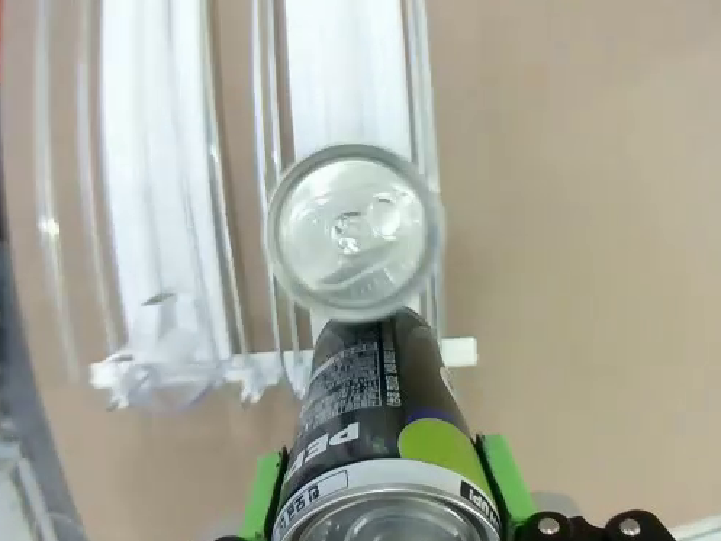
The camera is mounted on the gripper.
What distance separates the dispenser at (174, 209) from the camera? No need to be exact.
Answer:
0.30 m
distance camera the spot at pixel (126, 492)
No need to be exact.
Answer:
0.33 m
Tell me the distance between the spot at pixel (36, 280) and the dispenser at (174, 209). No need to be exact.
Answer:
0.12 m
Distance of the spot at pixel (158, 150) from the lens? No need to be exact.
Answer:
0.29 m
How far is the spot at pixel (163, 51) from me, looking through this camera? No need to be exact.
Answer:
0.28 m
